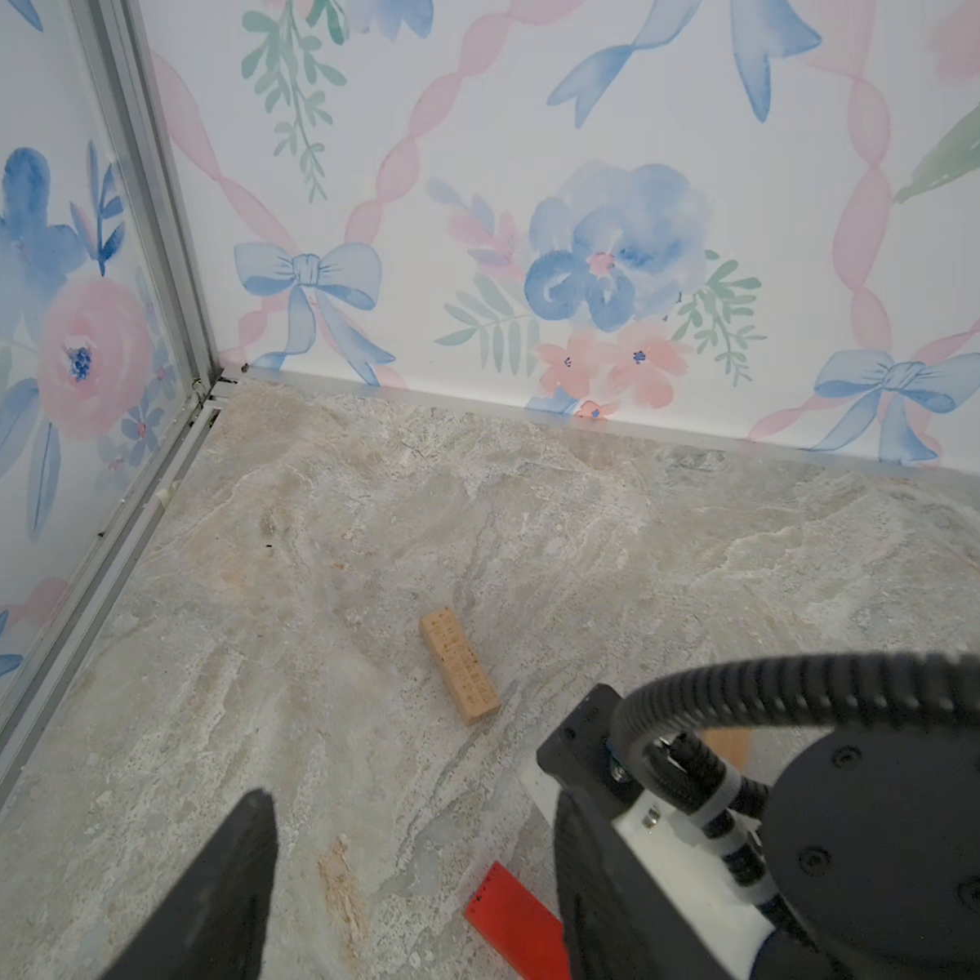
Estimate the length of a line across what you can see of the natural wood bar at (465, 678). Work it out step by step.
Real span ≈ 7.3 cm
Edges: (433, 613), (485, 717)
Span in pixels = sqrt((485 - 433)^2 + (717 - 613)^2) = 116 px
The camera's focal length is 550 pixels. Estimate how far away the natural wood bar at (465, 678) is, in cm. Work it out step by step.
Depth = focal length * real span / span in pixels = 550 * 7.3 / 116 = 34.6 cm
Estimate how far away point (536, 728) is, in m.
0.357
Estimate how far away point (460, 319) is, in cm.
53.3
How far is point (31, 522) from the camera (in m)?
0.400
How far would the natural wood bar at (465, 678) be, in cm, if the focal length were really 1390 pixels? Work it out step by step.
Depth = focal length * real span / span in pixels = 1390 * 7.3 / 116 = 87.5 cm
